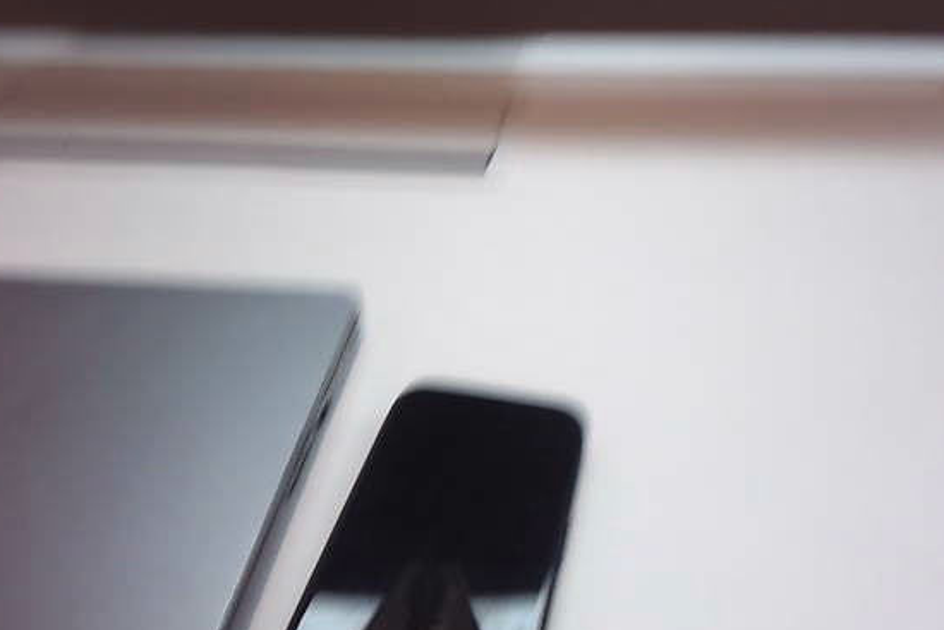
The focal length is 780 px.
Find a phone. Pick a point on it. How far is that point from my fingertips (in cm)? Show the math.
Where the fingertips would meet: at (434, 598), depth ≈ 9.6 cm
Phone: at (453, 615), depth ≈ 8.9 cm
Forward = object depth - fingertip depth = 8.9 - 9.6 = -0.7 cm
Right of the fingertips ≈ 0.3 cm
Down from the fingertips ≈ -0.1 cm
Distance = √(forward² + right² + down²) = √((-0.7)² + 0.3² + (-0.1)²) = 0.8 cm
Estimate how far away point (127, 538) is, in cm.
27.1
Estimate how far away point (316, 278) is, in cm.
40.6
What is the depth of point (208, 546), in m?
0.267
